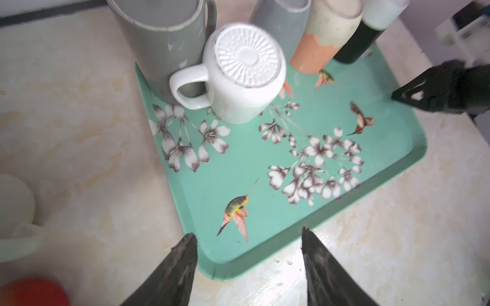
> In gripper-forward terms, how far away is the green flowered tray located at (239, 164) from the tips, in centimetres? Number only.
14.3
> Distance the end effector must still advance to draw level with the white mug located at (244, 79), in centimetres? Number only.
12.1
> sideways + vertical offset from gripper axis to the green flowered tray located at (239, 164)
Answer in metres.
0.011 left, 0.042 down
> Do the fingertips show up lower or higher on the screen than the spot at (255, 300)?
higher
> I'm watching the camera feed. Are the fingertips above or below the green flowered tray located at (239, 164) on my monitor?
below
